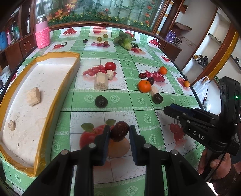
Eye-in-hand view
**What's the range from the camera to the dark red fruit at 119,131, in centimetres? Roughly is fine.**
Approximately 11 centimetres.

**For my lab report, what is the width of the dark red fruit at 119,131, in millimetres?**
roughly 28 millimetres

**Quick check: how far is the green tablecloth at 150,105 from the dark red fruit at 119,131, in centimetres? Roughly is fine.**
The distance is about 14 centimetres.

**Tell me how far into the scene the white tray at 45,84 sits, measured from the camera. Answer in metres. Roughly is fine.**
0.18 metres, roughly.

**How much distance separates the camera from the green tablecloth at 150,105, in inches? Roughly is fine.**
About 9 inches from the camera.

